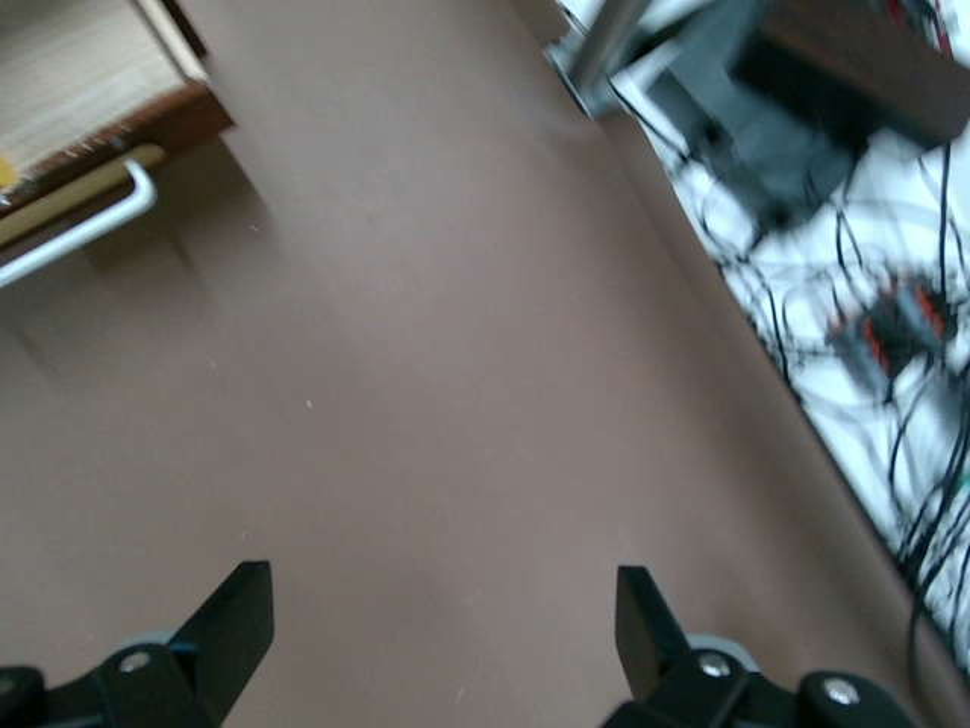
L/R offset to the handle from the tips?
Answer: 10.0 in left
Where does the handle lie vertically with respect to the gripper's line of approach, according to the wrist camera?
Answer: 6.1 in up
